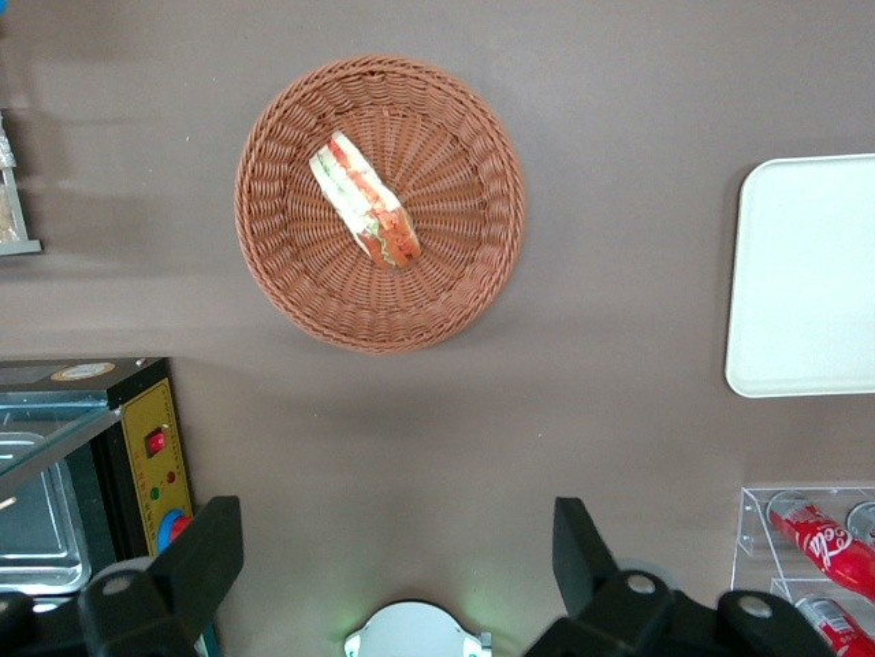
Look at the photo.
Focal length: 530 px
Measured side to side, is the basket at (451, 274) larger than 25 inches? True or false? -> false
